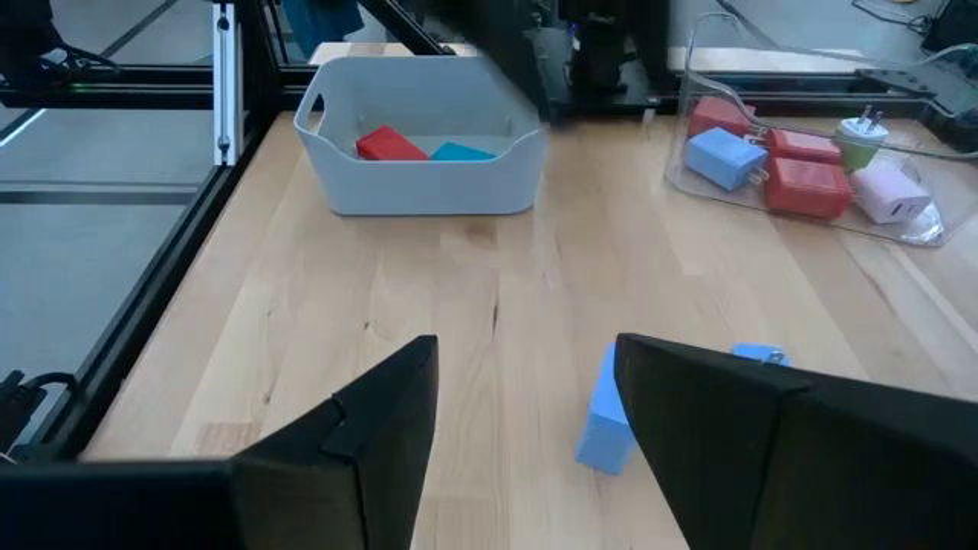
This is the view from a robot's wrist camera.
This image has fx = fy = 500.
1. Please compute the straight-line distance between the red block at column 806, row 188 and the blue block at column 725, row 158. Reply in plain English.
About 7 centimetres.
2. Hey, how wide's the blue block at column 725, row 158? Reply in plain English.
6 centimetres or so.
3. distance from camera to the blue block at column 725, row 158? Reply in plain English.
Approximately 43 centimetres.
